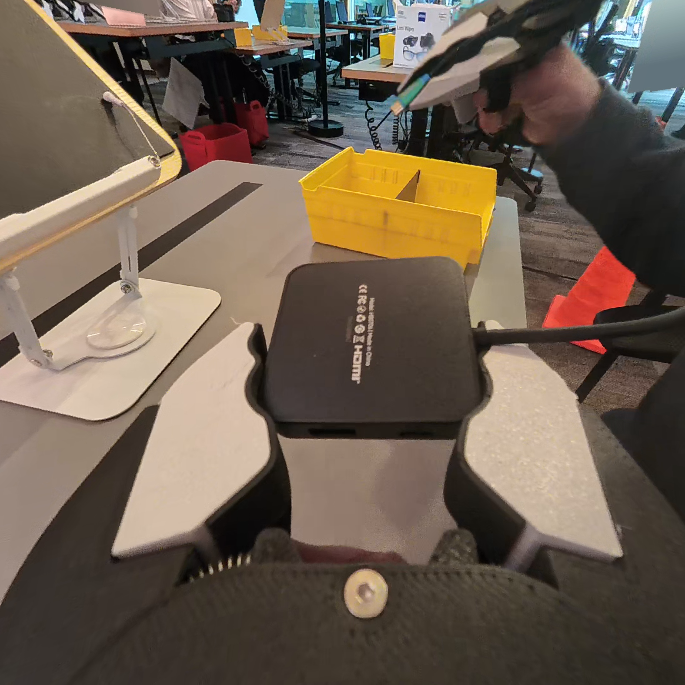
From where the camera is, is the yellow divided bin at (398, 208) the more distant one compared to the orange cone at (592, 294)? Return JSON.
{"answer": false}
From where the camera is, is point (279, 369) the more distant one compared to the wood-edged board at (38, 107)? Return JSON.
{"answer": false}
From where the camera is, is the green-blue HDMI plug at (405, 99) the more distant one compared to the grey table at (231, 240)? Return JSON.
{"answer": false}
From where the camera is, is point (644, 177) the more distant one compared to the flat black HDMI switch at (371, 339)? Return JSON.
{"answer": true}
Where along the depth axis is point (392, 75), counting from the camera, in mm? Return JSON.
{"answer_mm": 1561}
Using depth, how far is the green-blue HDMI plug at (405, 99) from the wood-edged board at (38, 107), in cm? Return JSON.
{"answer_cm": 33.5}
